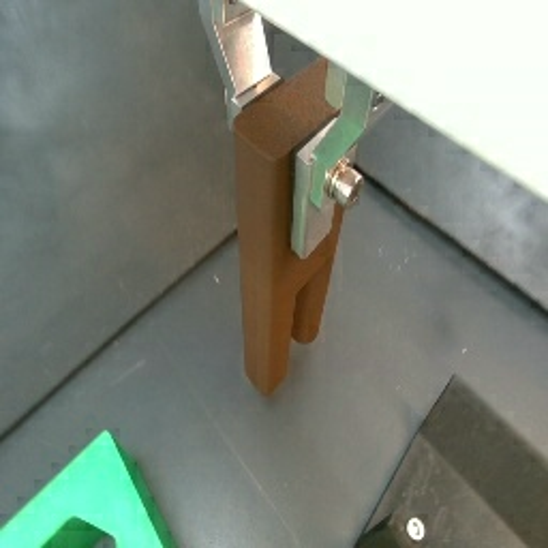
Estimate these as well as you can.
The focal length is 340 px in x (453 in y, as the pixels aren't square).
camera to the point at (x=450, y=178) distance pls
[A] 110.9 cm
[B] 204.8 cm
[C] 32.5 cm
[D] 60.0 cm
C
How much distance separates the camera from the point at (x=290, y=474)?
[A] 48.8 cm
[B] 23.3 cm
B
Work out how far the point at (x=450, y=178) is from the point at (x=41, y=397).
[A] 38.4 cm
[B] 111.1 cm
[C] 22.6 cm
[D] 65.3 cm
A
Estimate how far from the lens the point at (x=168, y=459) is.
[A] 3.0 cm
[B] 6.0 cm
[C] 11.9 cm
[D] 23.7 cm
D
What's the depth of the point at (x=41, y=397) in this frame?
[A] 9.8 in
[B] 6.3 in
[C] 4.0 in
A
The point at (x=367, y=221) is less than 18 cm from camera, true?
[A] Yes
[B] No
B
